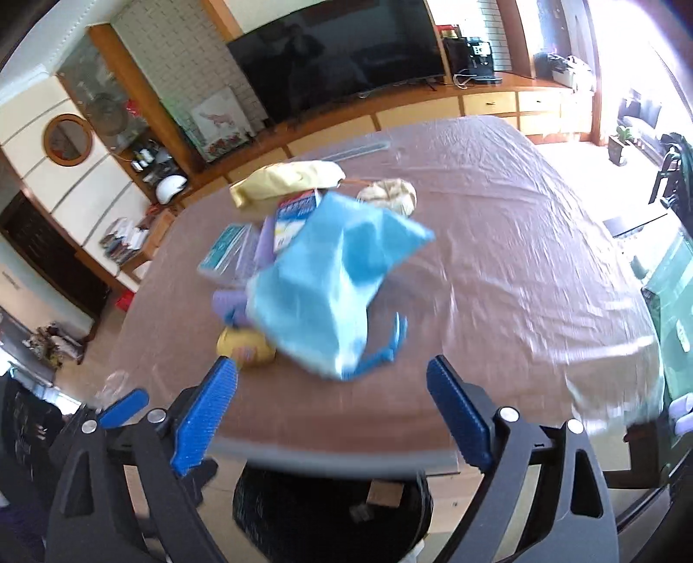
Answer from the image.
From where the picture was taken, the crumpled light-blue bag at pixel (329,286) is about 16.0 centimeters away.
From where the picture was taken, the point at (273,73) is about 121.1 centimeters away.
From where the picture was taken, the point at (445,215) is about 23.9 centimeters away.
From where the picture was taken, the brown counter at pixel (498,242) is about 20.0 centimeters away.
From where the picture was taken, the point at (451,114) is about 129.4 centimeters away.
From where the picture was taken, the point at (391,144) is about 35.5 centimeters away.
